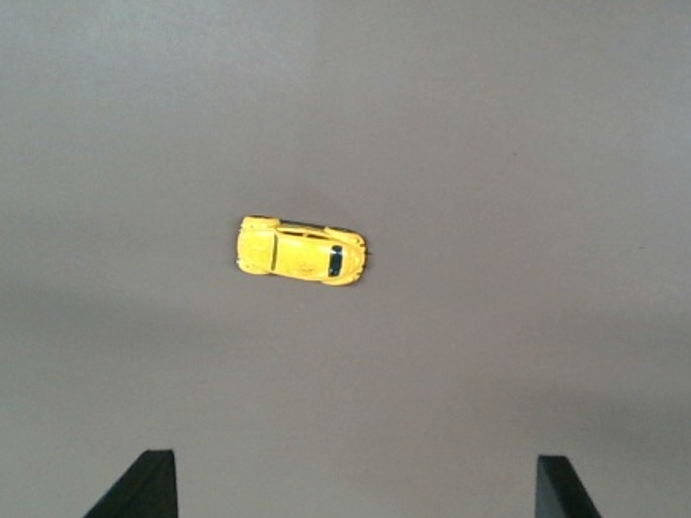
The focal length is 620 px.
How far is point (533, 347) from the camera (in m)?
0.525
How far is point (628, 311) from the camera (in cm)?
51.4
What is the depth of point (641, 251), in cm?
50.6
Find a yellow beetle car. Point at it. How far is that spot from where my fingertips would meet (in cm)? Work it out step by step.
Where the fingertips would meet: pixel (361, 468), depth ≈ 16.4 cm
Yellow beetle car: pixel (273, 246), depth ≈ 49.1 cm
Ahead = object depth - fingertip depth = 49.1 - 16.4 = 32.7 cm
Right of the fingertips ≈ -9.2 cm
Down from the fingertips ≈ -5.9 cm
Straight-line distance = √(ahead² + right² + down²) = √(32.7² + (-9.2)² + (-5.9)²) = 34.5 cm
